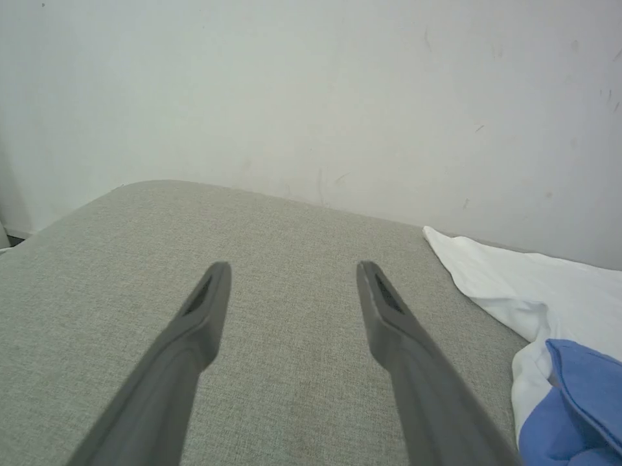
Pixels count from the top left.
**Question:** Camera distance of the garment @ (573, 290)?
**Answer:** ~33.9 cm

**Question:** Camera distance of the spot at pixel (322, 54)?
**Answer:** ~47.9 cm

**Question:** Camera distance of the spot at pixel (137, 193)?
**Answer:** ~42.1 cm

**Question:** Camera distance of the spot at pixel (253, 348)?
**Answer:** ~22.5 cm

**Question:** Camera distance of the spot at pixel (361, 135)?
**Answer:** ~53.9 cm

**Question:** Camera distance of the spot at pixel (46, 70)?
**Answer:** ~55.0 cm

